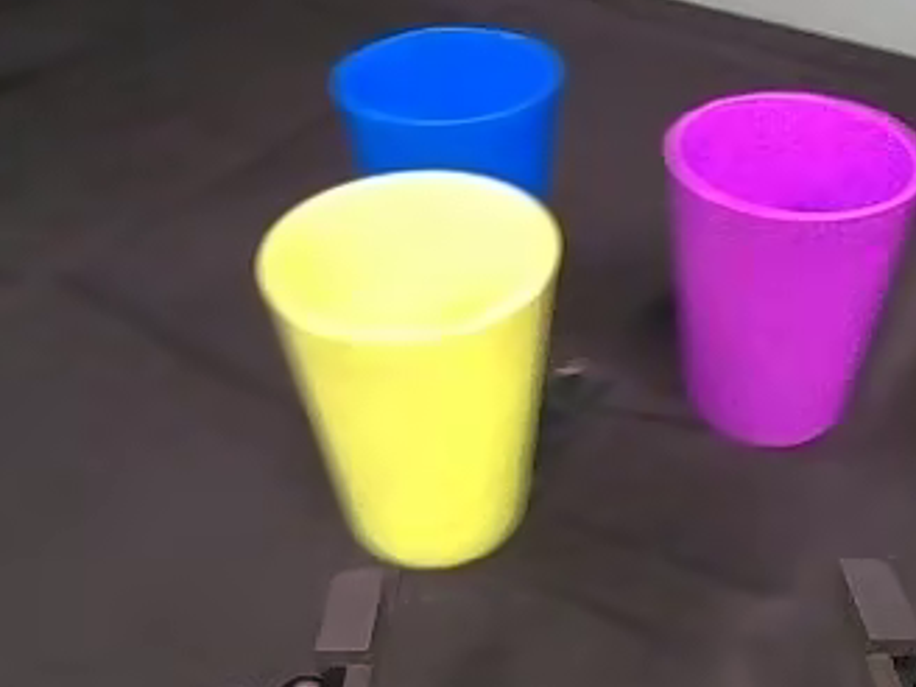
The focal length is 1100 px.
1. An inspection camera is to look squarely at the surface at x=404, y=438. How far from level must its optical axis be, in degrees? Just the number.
9
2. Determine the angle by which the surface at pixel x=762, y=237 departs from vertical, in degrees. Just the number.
6
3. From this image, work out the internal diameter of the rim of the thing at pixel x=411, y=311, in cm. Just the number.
5.8
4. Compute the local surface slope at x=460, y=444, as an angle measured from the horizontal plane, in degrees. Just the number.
81
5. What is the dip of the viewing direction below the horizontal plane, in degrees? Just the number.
39
